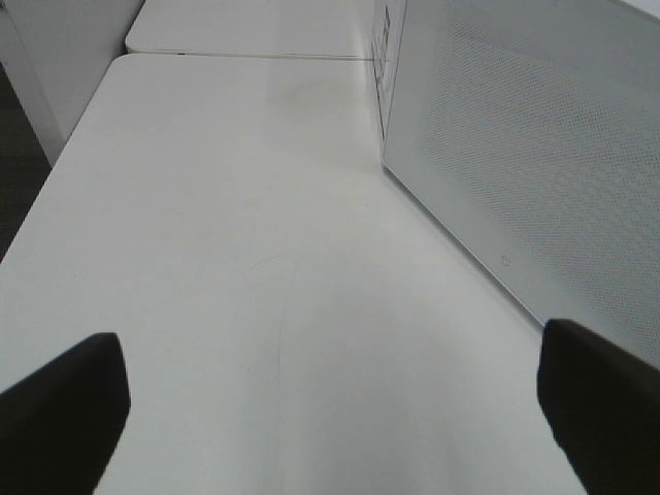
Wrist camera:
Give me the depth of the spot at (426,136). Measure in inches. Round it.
18 inches
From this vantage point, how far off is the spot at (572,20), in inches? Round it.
12 inches
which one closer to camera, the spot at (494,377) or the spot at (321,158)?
The spot at (494,377)
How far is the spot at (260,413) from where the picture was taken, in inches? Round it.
14 inches
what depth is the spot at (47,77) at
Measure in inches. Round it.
20 inches
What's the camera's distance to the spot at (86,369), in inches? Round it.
4 inches
